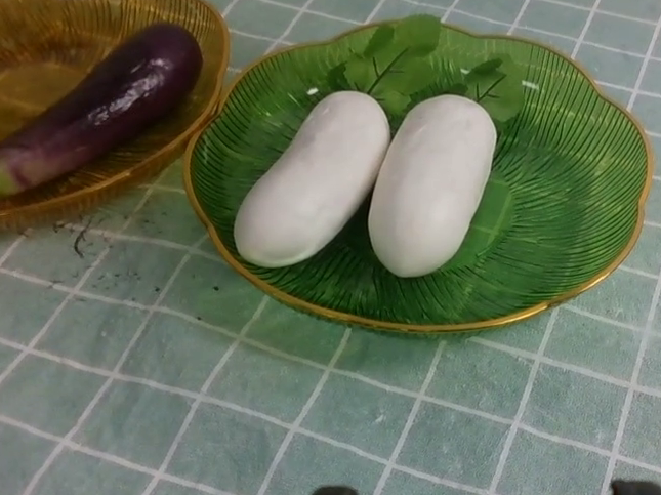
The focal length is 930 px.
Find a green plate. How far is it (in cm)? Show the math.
Pixel: (559, 218)
Opposite edges: (209, 125), (638, 232)
Size in the image = √((638 − 209)² + (232 − 125)²) = 442 px
Actual size ≈ 24.7 cm
Depth = focal length × actual size / size in the image = 930 × 24.7 / 442 = 52.0 cm
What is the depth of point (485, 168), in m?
0.517
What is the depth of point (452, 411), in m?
0.450
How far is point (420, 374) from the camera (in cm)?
46.3
